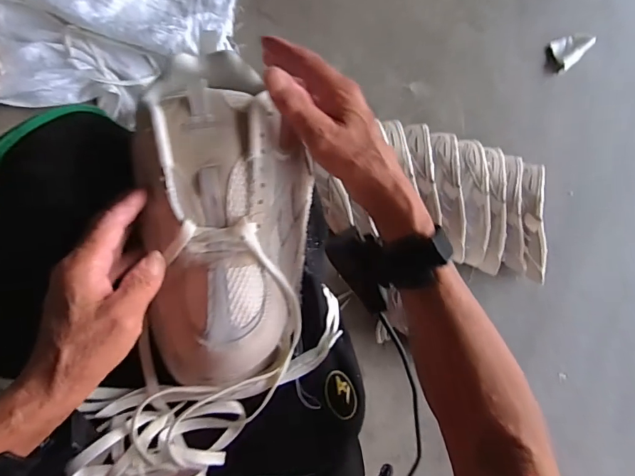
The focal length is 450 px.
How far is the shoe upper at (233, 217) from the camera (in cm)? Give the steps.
Endpoints: (211, 51), (244, 378)
Physical span: about 25.1 cm
Apparent span = sqrt((244 - 211)^2 + (378 - 51)^2) = 329 px
Distance from the camera = focal length * physical span / apparent span = 450 * 25.1 / 329 = 34.3 cm
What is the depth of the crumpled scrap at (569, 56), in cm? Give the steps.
Endpoints: (550, 56), (596, 38)
Physical span: about 11.5 cm
Apparent span = sqrt((596 - 550)^2 + (56 - 38)^2) = 49 px
Distance from the camera = focal length * physical span / apparent span = 450 * 11.5 / 49 = 105.6 cm
